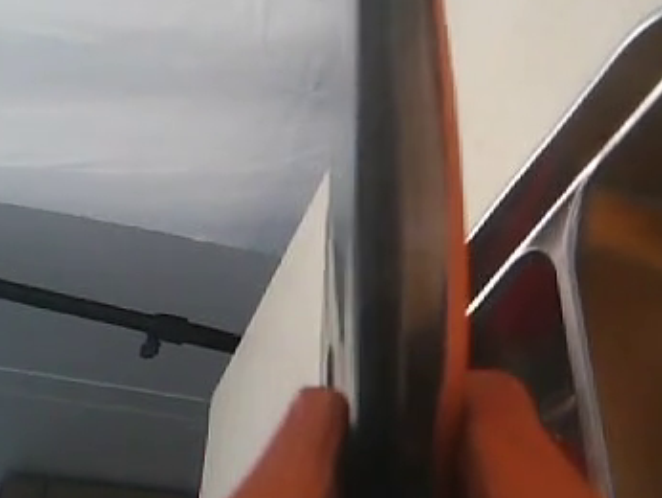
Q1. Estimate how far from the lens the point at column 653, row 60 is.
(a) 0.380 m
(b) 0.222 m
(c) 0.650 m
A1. (b)

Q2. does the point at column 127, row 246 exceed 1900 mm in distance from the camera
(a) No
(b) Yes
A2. (a)

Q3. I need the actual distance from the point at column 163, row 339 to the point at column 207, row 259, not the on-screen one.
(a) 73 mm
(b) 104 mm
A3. (b)

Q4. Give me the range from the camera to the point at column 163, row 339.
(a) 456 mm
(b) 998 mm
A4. (b)

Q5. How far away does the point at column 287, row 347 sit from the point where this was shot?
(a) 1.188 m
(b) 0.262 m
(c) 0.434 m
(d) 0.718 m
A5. (d)

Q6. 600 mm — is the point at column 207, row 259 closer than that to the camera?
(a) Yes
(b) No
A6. (b)

